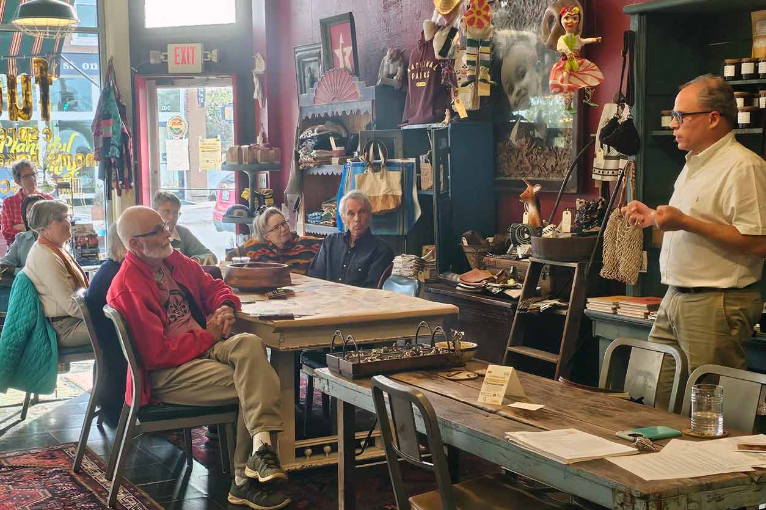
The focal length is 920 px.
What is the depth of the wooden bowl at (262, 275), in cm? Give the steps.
Opposite edges: (224, 277), (290, 277)
Actual size ≈ 37.9 cm
Apparent size = 290 - 224 = 66 px
Distance = focal length · actual size / apparent size = 920 · 37.9 / 66 = 528.3 cm
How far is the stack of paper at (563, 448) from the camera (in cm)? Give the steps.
Opposite edges: (506, 433), (637, 452)
Actual size ≈ 35.2 cm
Apparent size = √((637 - 506)² + (452 - 433)²) = 132 px
Distance = focal length · actual size / apparent size = 920 · 35.2 / 132 = 245.3 cm
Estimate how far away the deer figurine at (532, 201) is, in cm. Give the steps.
Opposite edges: (530, 182), (532, 228)
Actual size ≈ 28.9 cm
Apparent size = √((532 - 530)² + (228 - 182)²) = 46 px
Distance = focal length · actual size / apparent size = 920 · 28.9 / 46 = 578.0 cm
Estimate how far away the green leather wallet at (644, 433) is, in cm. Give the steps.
Opposite edges: (616, 436), (681, 431)
Actual size ≈ 17.9 cm
Apparent size = √((681 - 616)² + (436 - 431)²) = 65 px
Distance = focal length · actual size / apparent size = 920 · 17.9 / 65 = 253.4 cm
